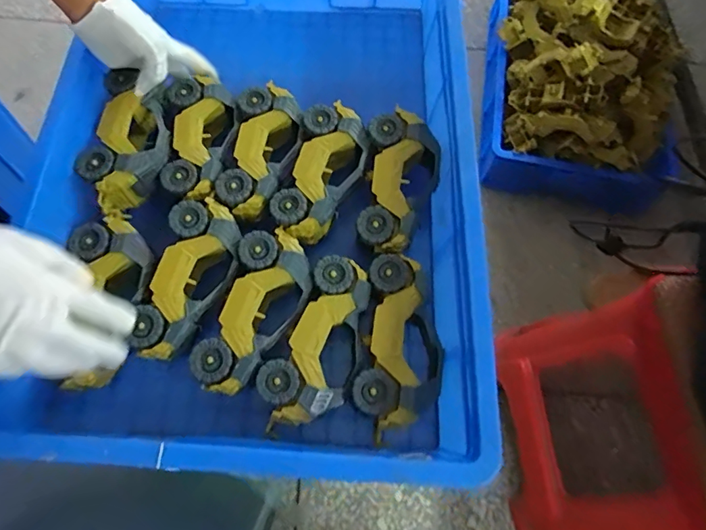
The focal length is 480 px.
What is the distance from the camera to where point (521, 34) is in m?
1.05

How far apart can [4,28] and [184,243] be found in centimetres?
108.8

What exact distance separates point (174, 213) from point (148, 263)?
0.06m

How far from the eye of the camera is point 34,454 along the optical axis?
1.157 feet

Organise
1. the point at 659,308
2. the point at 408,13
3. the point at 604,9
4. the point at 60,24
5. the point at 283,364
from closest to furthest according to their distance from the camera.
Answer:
the point at 283,364 → the point at 659,308 → the point at 408,13 → the point at 604,9 → the point at 60,24

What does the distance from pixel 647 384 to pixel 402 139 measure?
0.39 m

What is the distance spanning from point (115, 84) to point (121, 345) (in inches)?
11.67

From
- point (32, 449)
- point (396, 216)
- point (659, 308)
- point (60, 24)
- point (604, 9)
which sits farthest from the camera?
point (60, 24)

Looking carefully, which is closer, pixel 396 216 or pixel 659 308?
pixel 396 216

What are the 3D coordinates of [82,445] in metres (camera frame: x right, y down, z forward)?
(-0.201, 0.132, 0.359)

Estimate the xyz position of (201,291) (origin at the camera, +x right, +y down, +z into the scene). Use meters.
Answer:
(-0.148, 0.024, 0.466)

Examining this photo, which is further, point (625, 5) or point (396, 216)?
point (625, 5)

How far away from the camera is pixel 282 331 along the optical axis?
45.7cm

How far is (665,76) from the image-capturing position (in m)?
1.01

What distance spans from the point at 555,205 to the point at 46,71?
4.130 ft

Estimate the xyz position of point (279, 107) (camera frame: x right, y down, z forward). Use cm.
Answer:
(-8.3, -17.6, 52.1)

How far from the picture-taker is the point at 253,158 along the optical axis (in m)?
0.49

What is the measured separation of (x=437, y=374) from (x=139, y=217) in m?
0.34

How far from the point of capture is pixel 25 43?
110.9 cm

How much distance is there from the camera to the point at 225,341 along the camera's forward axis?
44.1 centimetres

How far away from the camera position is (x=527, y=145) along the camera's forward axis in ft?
3.25

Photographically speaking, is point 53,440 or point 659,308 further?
point 659,308

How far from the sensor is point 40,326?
35.0 cm
